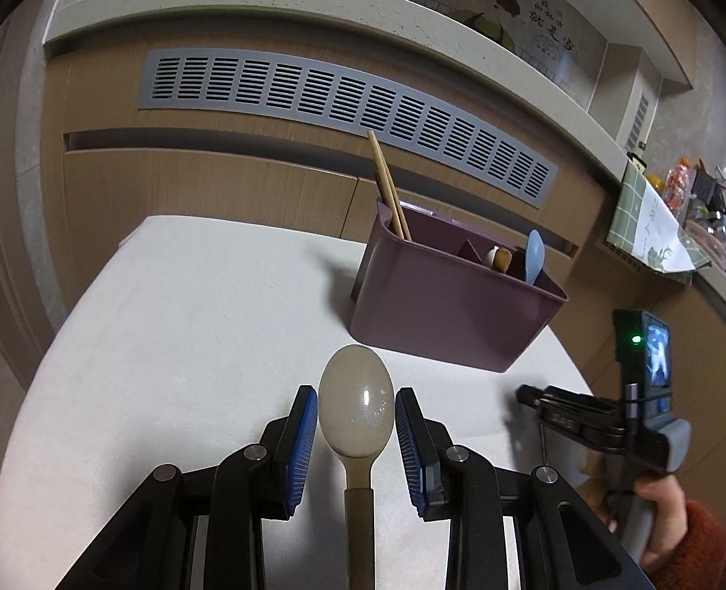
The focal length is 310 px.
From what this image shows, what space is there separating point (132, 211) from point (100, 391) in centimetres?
29.4

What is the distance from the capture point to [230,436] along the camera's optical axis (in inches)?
6.26

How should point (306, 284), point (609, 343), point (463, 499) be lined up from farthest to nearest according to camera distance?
point (609, 343) → point (306, 284) → point (463, 499)

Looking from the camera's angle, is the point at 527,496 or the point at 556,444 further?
the point at 556,444

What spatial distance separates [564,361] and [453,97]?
1.244 feet

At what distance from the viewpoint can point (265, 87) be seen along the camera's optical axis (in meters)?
0.276

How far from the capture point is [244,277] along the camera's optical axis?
28.5 cm

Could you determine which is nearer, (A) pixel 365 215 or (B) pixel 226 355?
(B) pixel 226 355

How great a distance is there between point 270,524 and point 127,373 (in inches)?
5.51

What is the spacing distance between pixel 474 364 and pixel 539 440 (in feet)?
0.337

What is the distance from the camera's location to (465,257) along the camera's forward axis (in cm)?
28.0

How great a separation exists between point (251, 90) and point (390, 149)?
185 mm

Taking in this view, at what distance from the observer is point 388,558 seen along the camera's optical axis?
0.124 meters

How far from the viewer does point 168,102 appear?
0.836ft

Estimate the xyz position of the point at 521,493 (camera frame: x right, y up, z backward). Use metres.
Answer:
(0.044, -0.053, -0.062)

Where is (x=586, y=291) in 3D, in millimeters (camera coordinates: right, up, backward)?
(509, 17, -557)

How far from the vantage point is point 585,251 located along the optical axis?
1.598ft

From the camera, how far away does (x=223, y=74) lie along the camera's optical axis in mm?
254

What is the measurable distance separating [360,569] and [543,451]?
0.740 ft

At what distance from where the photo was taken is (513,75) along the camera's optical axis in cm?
27.3

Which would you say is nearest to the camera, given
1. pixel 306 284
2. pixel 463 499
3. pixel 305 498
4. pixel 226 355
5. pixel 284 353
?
pixel 463 499

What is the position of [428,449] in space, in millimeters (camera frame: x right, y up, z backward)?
(20, -45, -79)

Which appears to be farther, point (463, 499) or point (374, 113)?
point (374, 113)
